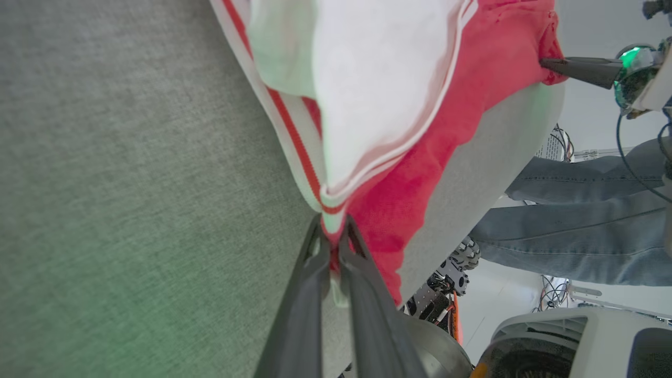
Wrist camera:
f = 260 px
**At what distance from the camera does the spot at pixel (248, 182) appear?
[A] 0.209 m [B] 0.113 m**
B

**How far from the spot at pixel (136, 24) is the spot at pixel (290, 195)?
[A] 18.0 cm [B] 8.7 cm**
B

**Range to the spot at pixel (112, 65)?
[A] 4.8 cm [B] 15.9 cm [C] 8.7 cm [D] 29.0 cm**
C

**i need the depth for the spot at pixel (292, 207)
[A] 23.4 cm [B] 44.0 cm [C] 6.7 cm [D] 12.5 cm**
D

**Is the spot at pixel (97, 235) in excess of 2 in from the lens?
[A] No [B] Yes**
B

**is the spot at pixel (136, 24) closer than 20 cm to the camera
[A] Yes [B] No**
A

